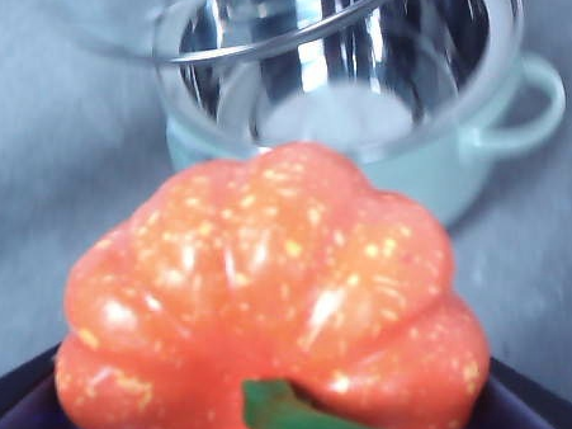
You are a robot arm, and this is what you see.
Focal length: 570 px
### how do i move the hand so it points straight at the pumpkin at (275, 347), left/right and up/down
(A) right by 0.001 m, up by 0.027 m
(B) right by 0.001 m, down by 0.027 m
A

